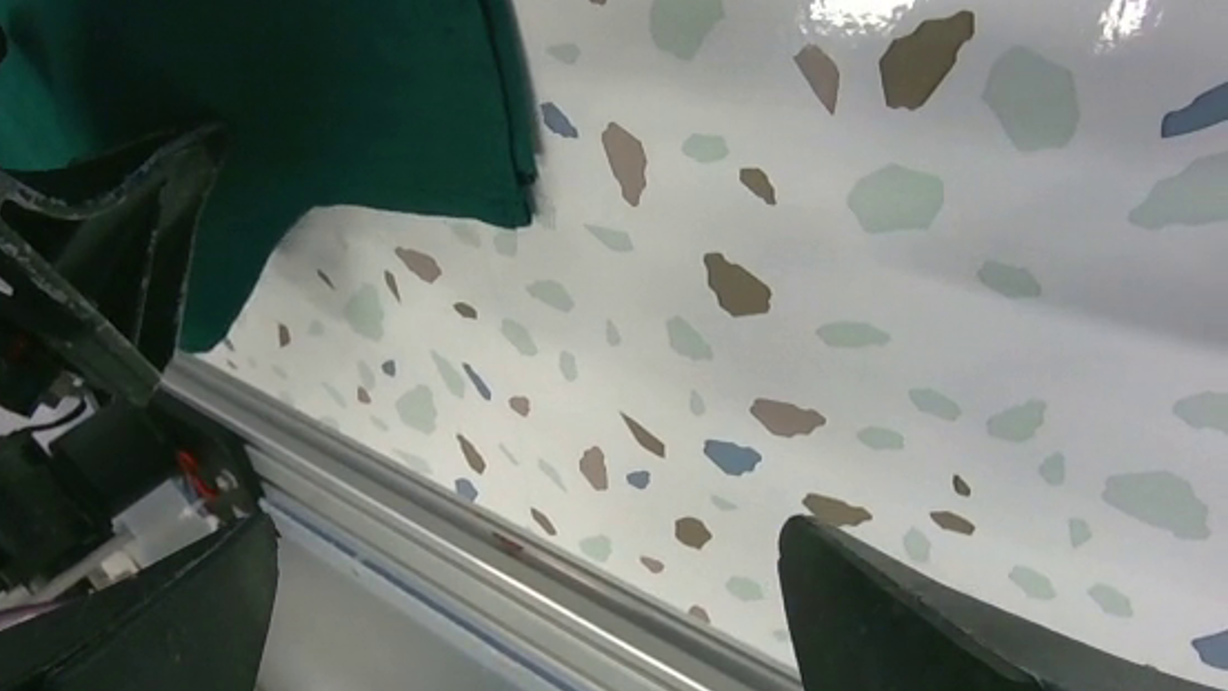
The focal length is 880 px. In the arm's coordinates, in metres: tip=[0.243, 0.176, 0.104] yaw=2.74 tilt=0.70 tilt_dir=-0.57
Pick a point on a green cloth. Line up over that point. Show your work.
Green cloth: at (323, 18)
Going straight down, the gripper lands at: (794, 284)
Gap right in the picture ~ -0.131 m
Gap up in the picture ~ 0.038 m
Picture right, in the arm's axes = (cos(yaw), sin(yaw)) = (cos(2.74), sin(2.74)) = (-0.920, 0.391)
Picture up, in the arm's axes = (-sin(yaw), cos(yaw)) = (-0.391, -0.920)
Move = gap right * picture right + gap up * picture up = -0.131 * (-0.920, 0.391) + 0.038 * (-0.391, -0.920) = (0.106, -0.086) m
Target = tip + move = (0.243, 0.176) + (0.106, -0.086) = (0.349, 0.090) m
Length of the move = sqrt(0.106**2 + (-0.086)**2) = 0.136 m
Lined up to begin with (within 0.02 m)? 0.136 >= 0.02, so no
